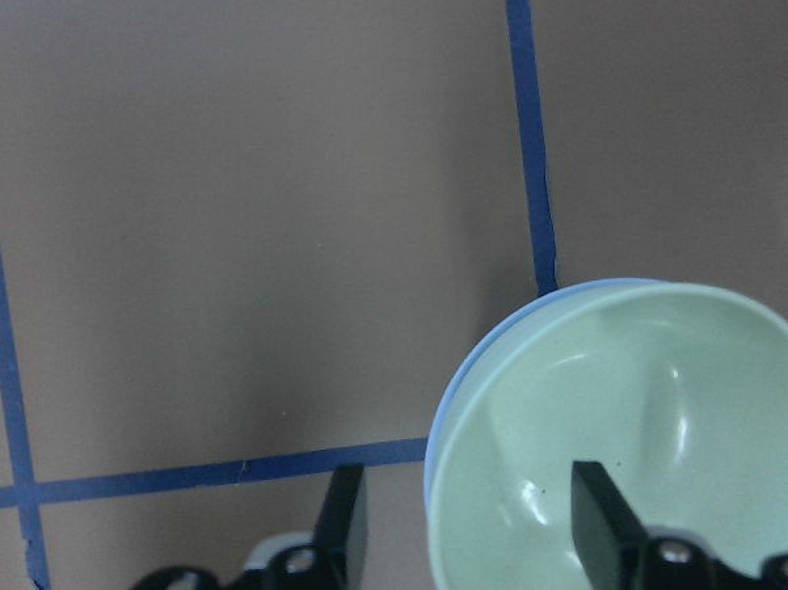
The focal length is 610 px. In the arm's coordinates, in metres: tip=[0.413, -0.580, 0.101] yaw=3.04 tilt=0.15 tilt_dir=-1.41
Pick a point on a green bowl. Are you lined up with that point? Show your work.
Green bowl: pixel (679, 386)
Spot straight below the gripper: (461, 430)
Gap right in the image ≈ 0.083 m
Gap up in the image ≈ 0.017 m
Image right, in the arm's axes = (cos(yaw), sin(yaw)) = (cos(3.04), sin(3.04)) = (-0.995, 0.101)
Image up, in the arm's axes = (-sin(yaw), cos(yaw)) = (-0.101, -0.995)
Move = gap right · image right + gap up · image up = 0.083 · (-0.995, 0.101) + 0.017 · (-0.101, -0.995) = (-0.084, -0.009) m
Goal = tip + move = (0.413, -0.580) + (-0.084, -0.009) = (0.329, -0.589) m
Length of the move = √((-0.084)² + (-0.009)²) = 0.084 m
Lined up (within 0.02 m)? 0.084 ≥ 0.02, so no
